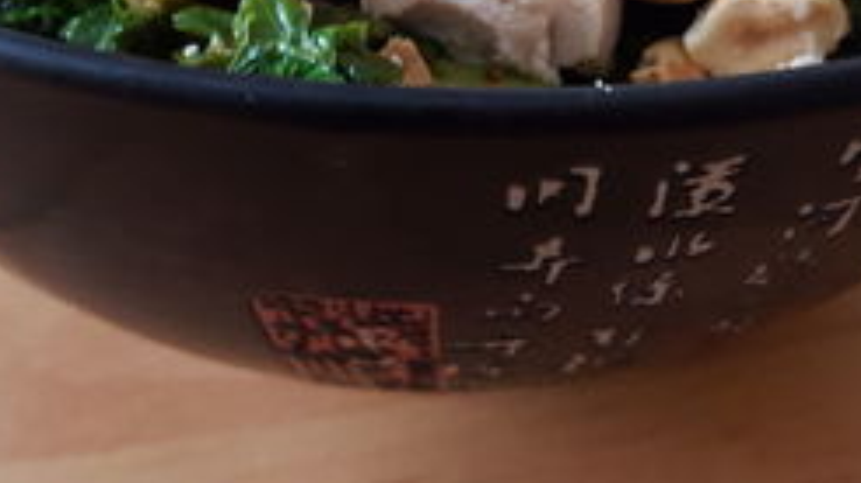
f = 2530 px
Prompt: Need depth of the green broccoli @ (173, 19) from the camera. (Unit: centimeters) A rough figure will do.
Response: The camera is 24 centimeters from the green broccoli @ (173, 19).

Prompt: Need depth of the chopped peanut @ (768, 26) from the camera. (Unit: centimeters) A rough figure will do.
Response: The camera is 25 centimeters from the chopped peanut @ (768, 26).

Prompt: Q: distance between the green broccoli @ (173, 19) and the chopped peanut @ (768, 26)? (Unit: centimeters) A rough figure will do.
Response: approx 6 centimeters

